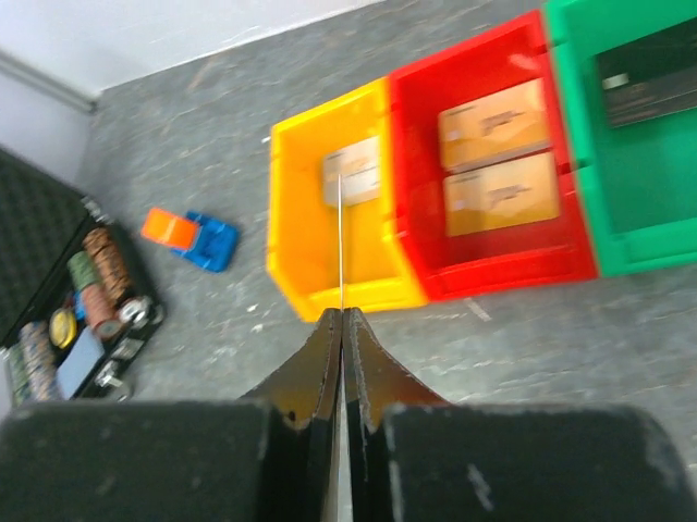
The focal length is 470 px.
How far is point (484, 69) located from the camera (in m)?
0.360

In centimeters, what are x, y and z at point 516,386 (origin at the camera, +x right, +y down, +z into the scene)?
(12.2, 9.1, 34.0)

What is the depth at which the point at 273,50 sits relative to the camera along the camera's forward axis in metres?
0.597

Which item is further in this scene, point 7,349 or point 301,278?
point 7,349

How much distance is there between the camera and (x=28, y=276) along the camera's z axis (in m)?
0.697

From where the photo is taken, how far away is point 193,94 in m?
0.675

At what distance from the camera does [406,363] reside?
392 millimetres

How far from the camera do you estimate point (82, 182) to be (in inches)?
31.58

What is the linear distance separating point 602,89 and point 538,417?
37.4cm

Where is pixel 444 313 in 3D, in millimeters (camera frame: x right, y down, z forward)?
(79, 43, 384)

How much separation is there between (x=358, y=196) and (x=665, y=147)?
242mm

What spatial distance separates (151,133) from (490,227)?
560 mm

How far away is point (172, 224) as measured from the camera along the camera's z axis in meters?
0.507

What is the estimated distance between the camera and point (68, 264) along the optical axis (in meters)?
0.686

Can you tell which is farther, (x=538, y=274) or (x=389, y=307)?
(x=389, y=307)

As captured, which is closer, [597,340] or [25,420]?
[25,420]

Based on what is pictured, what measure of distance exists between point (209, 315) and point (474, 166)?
33.5cm

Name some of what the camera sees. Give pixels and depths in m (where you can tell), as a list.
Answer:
- card (340,239)
- bins (498,272): 0.322 m
